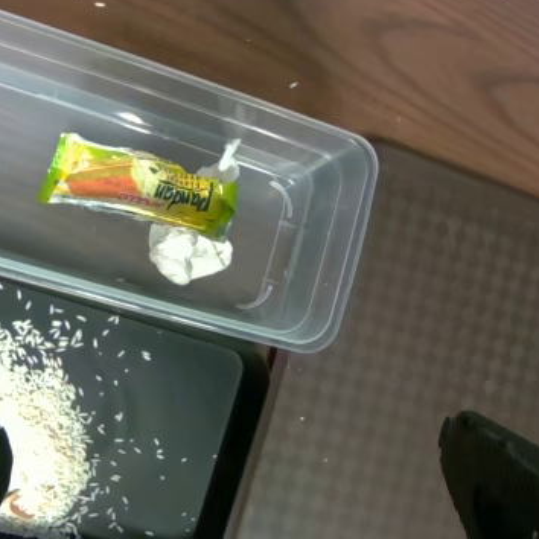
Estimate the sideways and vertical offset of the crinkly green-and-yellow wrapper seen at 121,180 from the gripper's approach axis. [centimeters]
6.8 centimeters to the left, then 2.3 centimeters down

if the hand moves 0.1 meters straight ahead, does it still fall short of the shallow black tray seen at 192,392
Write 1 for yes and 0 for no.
1

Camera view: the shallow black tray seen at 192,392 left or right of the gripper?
left

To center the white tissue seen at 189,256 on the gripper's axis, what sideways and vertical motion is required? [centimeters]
2.2 centimeters to the left, then 7.3 centimeters down

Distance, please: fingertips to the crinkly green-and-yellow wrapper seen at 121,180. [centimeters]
~26.7 centimeters

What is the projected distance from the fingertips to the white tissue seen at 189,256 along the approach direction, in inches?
~9.5 inches

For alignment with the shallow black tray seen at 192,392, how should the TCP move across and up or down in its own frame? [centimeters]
2.1 centimeters to the left, then 17.7 centimeters down

